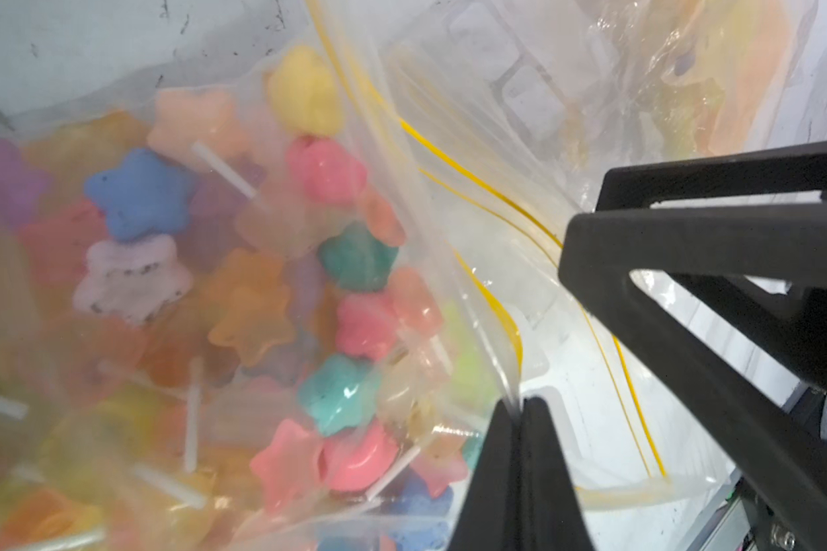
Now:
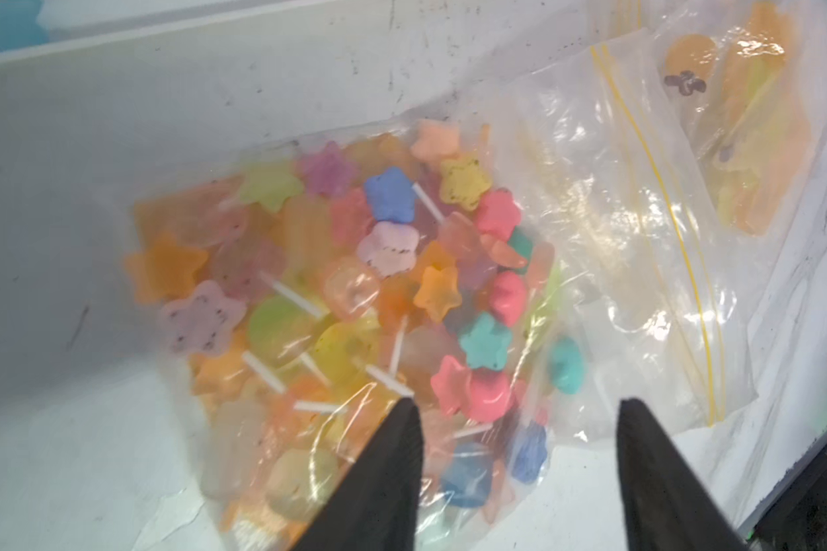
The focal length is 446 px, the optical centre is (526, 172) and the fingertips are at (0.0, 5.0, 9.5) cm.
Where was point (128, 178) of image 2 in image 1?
out of view
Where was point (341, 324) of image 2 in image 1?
[79, 411]
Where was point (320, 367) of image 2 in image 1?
[53, 480]
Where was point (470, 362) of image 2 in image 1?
[318, 424]
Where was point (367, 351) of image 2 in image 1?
[133, 442]
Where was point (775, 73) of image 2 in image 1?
out of view
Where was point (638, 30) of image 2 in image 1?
out of view
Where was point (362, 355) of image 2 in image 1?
[125, 450]
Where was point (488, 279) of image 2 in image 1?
[336, 287]
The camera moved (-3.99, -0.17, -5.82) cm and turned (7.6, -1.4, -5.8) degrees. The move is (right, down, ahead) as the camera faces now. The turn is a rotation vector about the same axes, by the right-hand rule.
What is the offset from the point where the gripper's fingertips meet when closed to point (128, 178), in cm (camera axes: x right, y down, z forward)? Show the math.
Same point in image 1: out of view, so can't triangulate
Depth by eye ≈ 15.1 cm
Right of the camera = (x - centre x) · depth / focal length = (128 - 526) · 15.1 / 446 = -13.5 cm
Down from the camera = (y - centre y) · depth / focal length = (178 - 172) · 15.1 / 446 = 0.2 cm
From the fingertips = (right, down, depth) - fingertips = (-13.5, 0.2, 15.1) - (0.0, 5.0, 9.5) = (-13.5, -4.8, 5.6) cm
Would the fingertips close on that exact spot? no
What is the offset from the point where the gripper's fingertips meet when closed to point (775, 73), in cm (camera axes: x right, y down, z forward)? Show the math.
Same point in image 1: out of view, so can't triangulate
Depth by eye ≈ 26.7 cm
Right of the camera ≈ 14.9 cm
Down from the camera ≈ -5.6 cm
From the fingertips = (right, down, depth) - fingertips = (14.9, -5.6, 26.7) - (0.0, 5.0, 9.5) = (14.9, -10.6, 17.2) cm
Would the fingertips close on that exact spot? no
